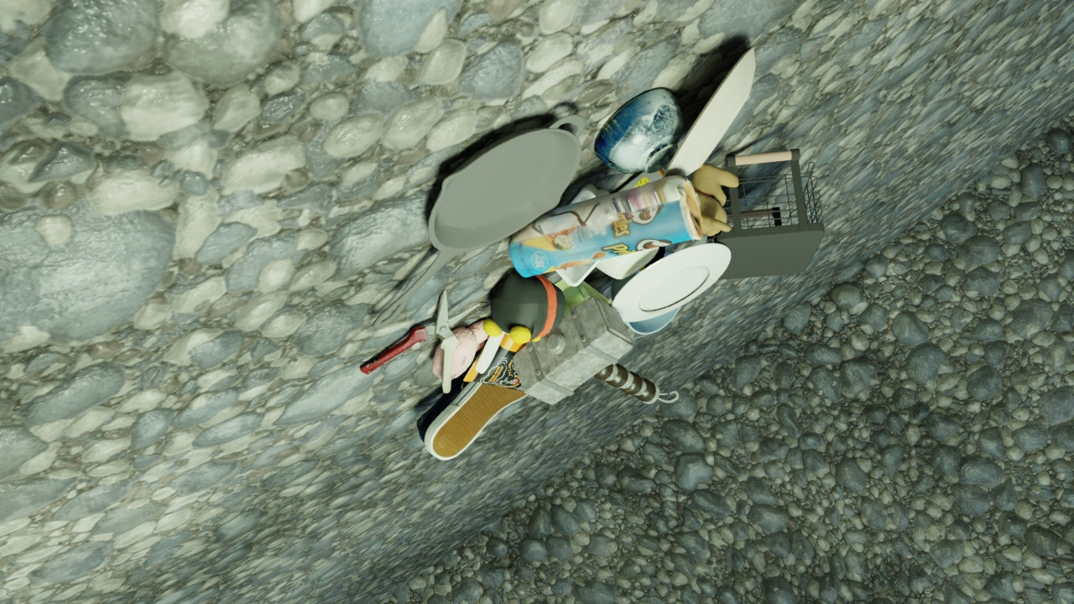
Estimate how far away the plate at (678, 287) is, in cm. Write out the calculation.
Endpoints: (618, 312), (729, 249)
Physical span ≈ 20.2 cm
Apparent span = √((729 − 618)² + (312 − 249)²) = 128 px
Focal length ≈ 770 px
Depth = focal length × physical span ÷ apparent span = 770 × 20.2 ÷ 128 = 121.5 cm
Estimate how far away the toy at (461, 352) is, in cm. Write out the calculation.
Endpoints: (488, 319), (434, 375)
Physical span ≈ 11.7 cm
Apparent span = √((488 − 434)² + (375 − 319)²) = 78 px
Depth = focal length × physical span ÷ apparent span = 770 × 11.7 ÷ 78 = 115.5 cm
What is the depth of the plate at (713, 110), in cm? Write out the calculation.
Endpoints: (753, 49), (666, 173)
Physical span ≈ 18.2 cm
Apparent span = √((753 − 666)² + (173 − 49)²) = 151 px
Depth = focal length × physical span ÷ apparent span = 770 × 18.2 ÷ 151 = 92.8 cm
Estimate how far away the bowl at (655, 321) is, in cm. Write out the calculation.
Endpoints: (610, 289), (667, 252)
Physical span ≈ 11.8 cm
Apparent span = √((667 − 610)² + (289 − 252)²) = 68 px
Depth = focal length × physical span ÷ apparent span = 770 × 11.8 ÷ 68 = 133.6 cm
